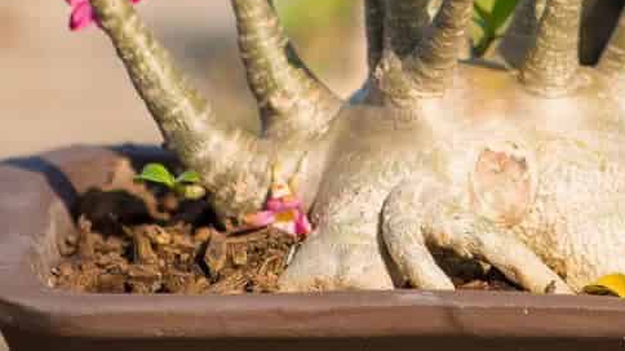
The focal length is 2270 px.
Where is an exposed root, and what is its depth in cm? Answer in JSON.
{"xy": [456, 236], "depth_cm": 84.5}
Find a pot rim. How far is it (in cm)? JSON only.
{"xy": [482, 312], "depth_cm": 77.6}
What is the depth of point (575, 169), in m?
0.882
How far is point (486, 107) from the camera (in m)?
0.891
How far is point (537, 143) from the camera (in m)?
0.885
